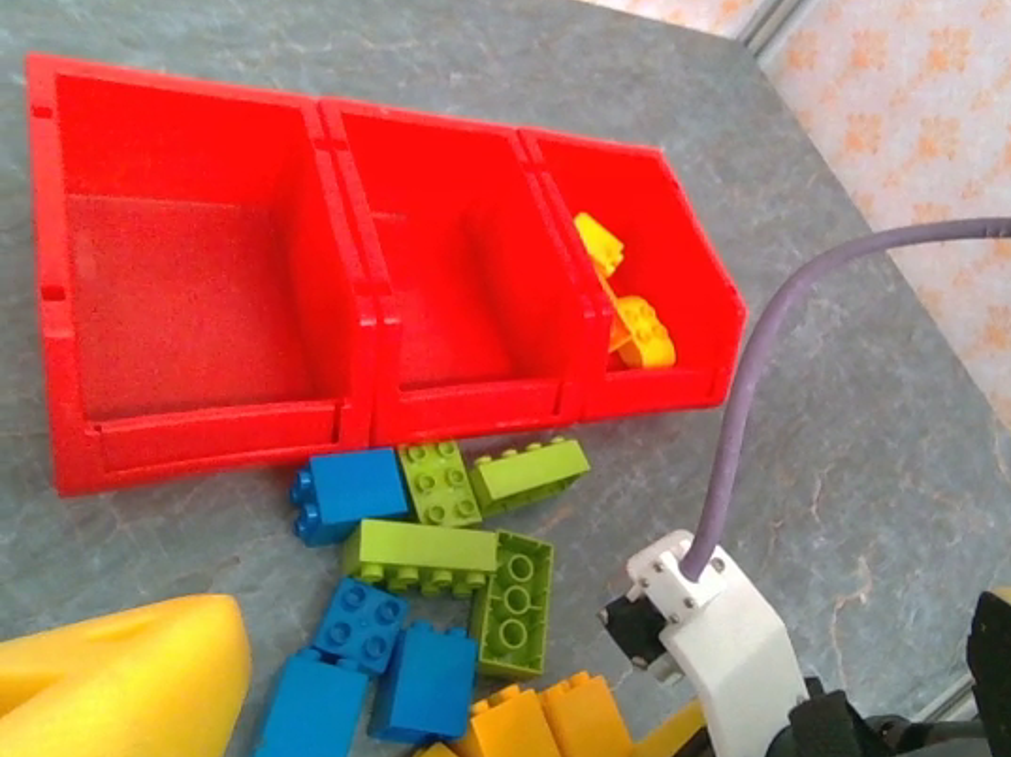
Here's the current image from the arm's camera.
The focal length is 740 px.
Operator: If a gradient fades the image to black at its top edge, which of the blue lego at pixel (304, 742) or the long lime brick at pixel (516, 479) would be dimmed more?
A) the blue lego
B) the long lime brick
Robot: B) the long lime brick
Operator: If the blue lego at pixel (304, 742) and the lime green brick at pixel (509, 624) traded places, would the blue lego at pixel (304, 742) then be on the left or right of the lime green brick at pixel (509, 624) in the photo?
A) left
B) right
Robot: B) right
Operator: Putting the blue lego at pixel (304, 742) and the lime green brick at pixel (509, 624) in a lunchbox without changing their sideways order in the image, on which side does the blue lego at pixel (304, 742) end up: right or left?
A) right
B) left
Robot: B) left
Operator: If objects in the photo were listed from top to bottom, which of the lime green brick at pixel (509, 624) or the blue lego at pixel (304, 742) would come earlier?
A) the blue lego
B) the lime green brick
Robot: B) the lime green brick
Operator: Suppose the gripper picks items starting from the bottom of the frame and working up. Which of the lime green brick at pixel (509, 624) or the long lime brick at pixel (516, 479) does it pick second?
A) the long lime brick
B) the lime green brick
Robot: A) the long lime brick
